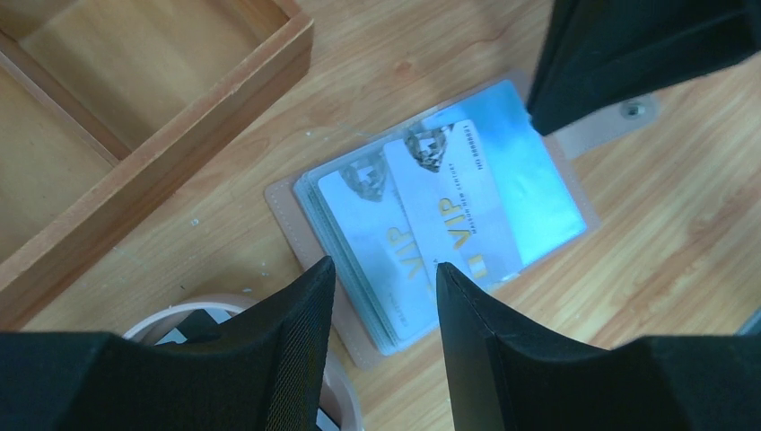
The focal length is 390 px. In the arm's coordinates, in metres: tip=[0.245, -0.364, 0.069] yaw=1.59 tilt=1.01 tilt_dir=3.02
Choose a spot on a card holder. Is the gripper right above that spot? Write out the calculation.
Card holder: pixel (574, 141)
Going straight down, the gripper lands at: (369, 267)
Offset right in the image ≈ 0.124 m
Offset up in the image ≈ 0.076 m
Image right, in the arm's axes = (cos(yaw), sin(yaw)) = (cos(1.59), sin(1.59)) = (-0.019, 1.000)
Image up, in the arm's axes = (-sin(yaw), cos(yaw)) = (-1.000, -0.019)
Move = offset right × image right + offset up × image up = 0.124 × (-0.019, 1.000) + 0.076 × (-1.000, -0.019) = (-0.078, 0.123) m
New position = tip + move = (0.245, -0.364) + (-0.078, 0.123) = (0.167, -0.241) m
Distance to move = √((-0.078)² + 0.123²) = 0.146 m
Lined up (within 0.02 m)? 0.146 ≥ 0.02, so no
